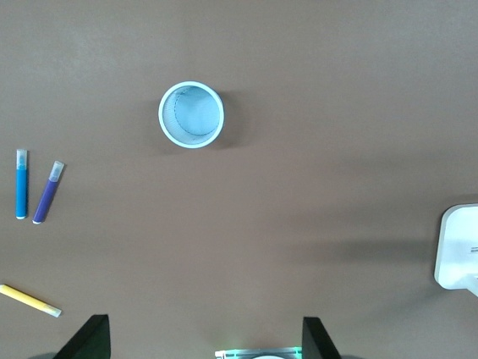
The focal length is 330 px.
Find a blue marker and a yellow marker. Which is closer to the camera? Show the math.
Blue marker: at (21, 185), depth ≈ 58.8 cm
Yellow marker: at (29, 300), depth ≈ 67.3 cm
Comparison: 58.8 < 67.3
Answer: blue marker
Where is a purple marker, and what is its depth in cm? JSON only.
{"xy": [49, 192], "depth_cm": 59.2}
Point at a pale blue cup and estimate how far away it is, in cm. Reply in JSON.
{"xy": [191, 114], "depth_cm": 54.4}
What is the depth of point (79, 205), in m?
0.609
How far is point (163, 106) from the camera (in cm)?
45.0
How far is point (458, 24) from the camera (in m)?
0.489
